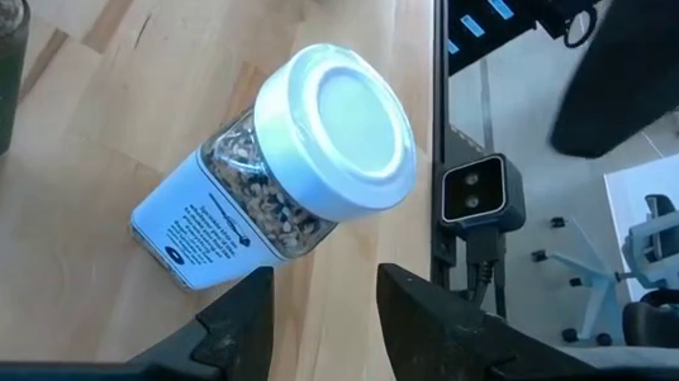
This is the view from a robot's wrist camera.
Is the cap @ (329, 119) too wide to fit in a gripper that opens to 20 millimeters? Write 1 for yes and 0 for no.
=> 1
Is the white-capped jar less than 20 millimeters wide from edge to edge? Write 1 for yes and 0 for no.
=> 0
how far and which way, in camera directions (left/right, up/down, forward/back), is the white-capped jar @ (304, 167) from the cap @ (329, 119)? Answer in millimeters. Roughly is fine.
=> Left by 6 millimeters, down by 12 millimeters and back by 7 millimeters
